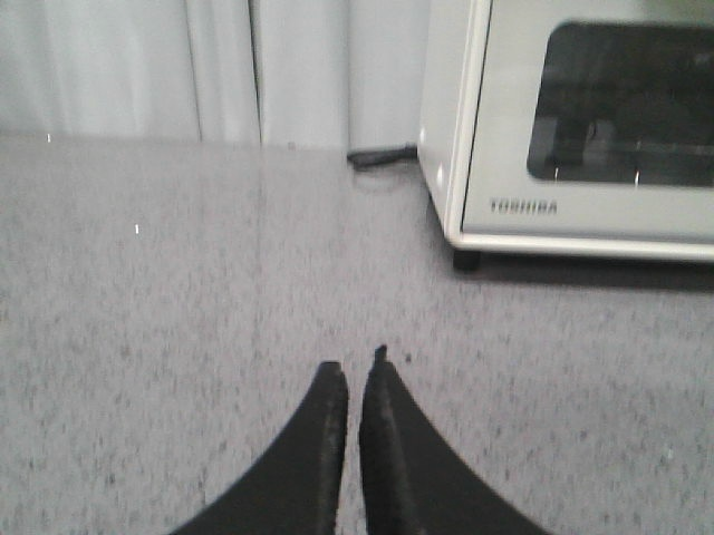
Please determine whether the point at [417, 359] is closer to the camera than the point at [288, 65].
Yes.

How far back from the lens is the point at [657, 32]?
~29.5 centimeters.

depth of the point at [532, 266]
~37.8 centimeters.

distance camera the point at [407, 17]
~61.8 centimeters.

Checking: how far is the point at [15, 247] from my camera right now?
~38.2 centimeters.

